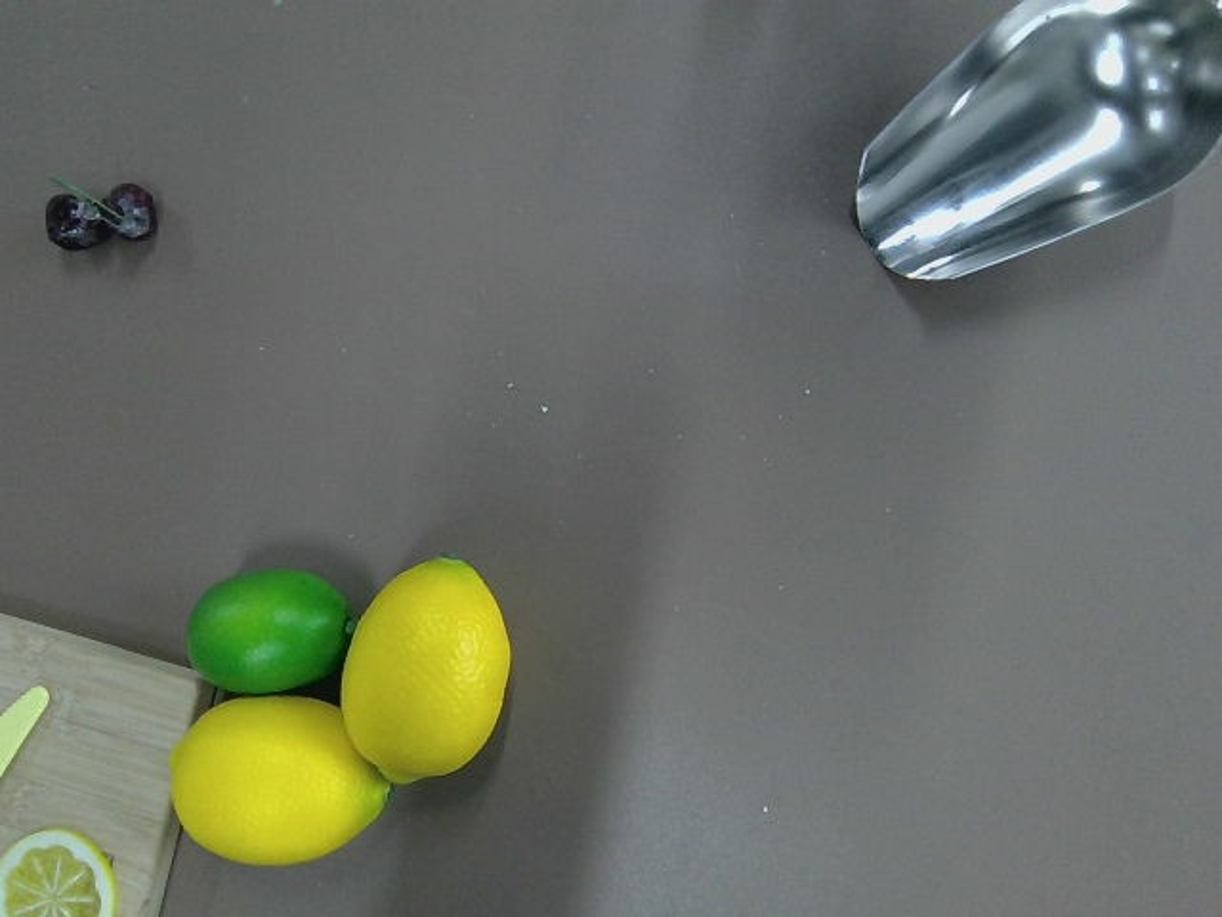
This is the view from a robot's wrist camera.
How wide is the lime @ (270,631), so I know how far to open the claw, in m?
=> 0.07
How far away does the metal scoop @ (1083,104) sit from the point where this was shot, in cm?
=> 36
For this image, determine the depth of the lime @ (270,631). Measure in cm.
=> 37
